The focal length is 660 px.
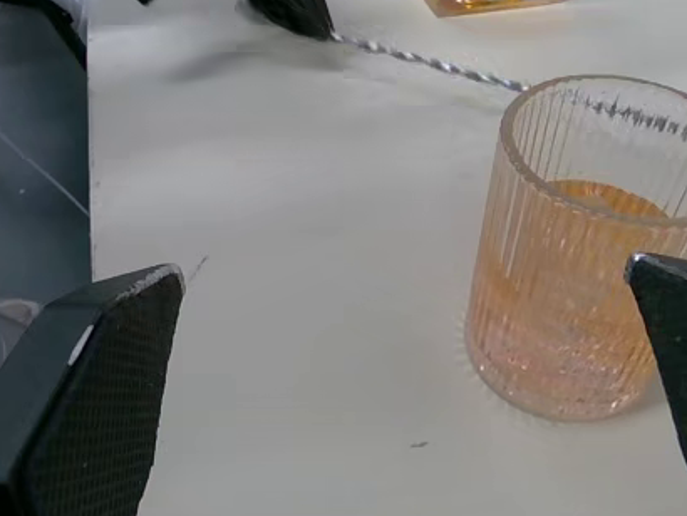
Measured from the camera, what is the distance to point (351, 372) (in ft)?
0.76

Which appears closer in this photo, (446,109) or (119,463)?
(119,463)

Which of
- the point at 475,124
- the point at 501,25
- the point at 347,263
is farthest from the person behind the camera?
the point at 501,25

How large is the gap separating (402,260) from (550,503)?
10.5cm

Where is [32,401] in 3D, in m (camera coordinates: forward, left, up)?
(0.062, 0.029, -0.013)

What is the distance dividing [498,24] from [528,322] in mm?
264

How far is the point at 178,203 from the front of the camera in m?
0.29

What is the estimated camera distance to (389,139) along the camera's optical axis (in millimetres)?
320

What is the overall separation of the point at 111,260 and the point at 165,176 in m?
0.05

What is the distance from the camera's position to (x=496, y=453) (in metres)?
0.21

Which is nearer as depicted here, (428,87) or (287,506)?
(287,506)

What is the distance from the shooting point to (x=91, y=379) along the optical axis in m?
0.07

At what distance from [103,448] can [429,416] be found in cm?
16.2

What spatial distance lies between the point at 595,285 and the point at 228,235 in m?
0.16

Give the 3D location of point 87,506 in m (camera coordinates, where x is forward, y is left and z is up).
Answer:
(0.069, 0.026, -0.026)

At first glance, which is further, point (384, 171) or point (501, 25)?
point (501, 25)

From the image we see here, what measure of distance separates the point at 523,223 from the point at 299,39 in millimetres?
251

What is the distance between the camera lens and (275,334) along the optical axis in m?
0.24

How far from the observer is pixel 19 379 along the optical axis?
0.06 m

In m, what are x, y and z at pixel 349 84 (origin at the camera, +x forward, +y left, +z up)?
(0.352, -0.003, 0.093)

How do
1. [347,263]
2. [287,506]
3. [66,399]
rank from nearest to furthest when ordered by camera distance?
[66,399] → [287,506] → [347,263]

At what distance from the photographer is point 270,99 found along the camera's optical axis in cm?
34.2

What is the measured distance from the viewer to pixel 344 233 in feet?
0.91
